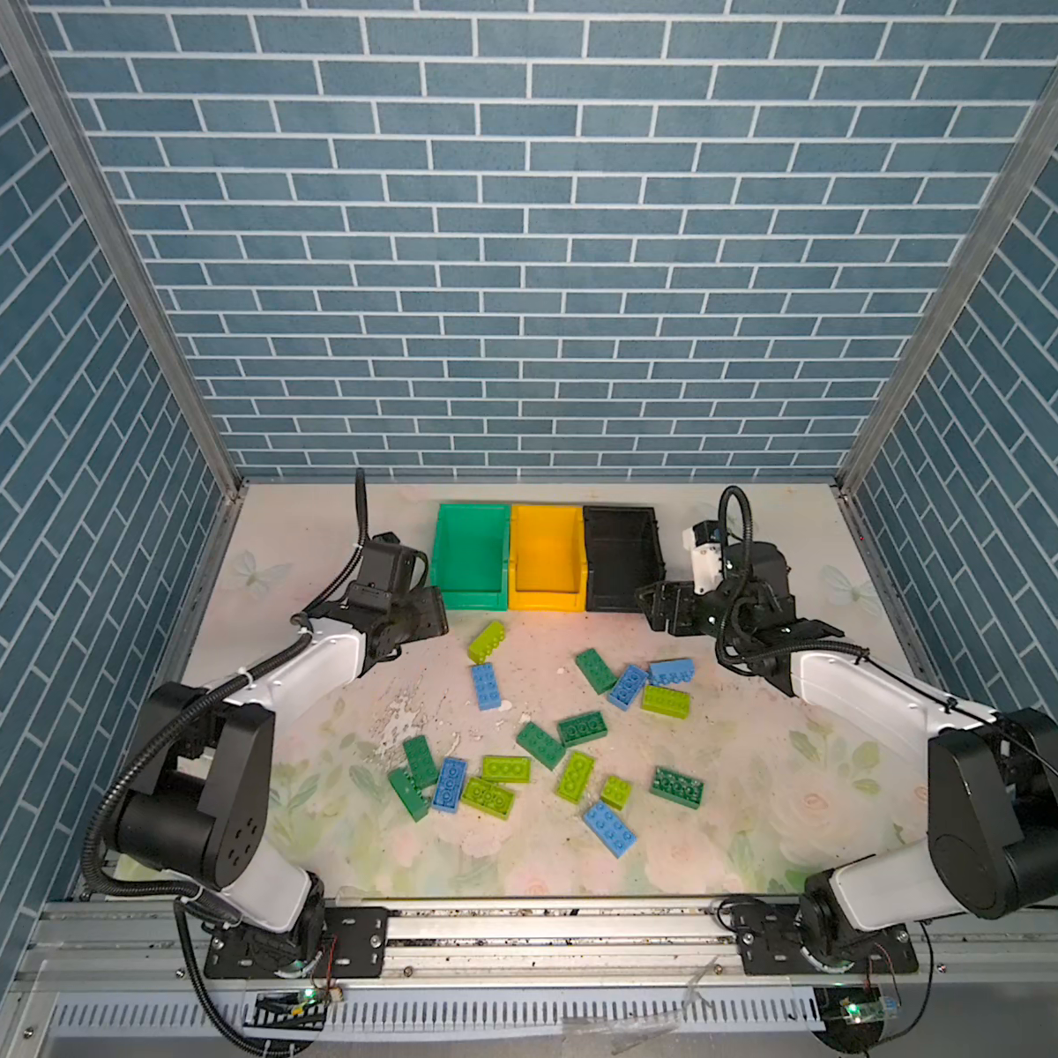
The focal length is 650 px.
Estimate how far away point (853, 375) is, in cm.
110.2
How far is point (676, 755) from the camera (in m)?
0.903
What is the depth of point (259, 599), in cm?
106.4
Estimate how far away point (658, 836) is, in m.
0.835
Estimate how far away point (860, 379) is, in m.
1.104
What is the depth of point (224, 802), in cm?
44.8
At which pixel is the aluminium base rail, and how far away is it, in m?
(561, 981), 0.732 m
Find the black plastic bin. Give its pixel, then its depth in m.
(635, 582), 0.905 m
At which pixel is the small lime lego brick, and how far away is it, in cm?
(617, 792), 85.3 cm
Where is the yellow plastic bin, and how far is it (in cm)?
(547, 540), 112.9 cm
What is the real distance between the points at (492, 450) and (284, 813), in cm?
68.9
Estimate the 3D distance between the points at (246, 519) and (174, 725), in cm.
80.5
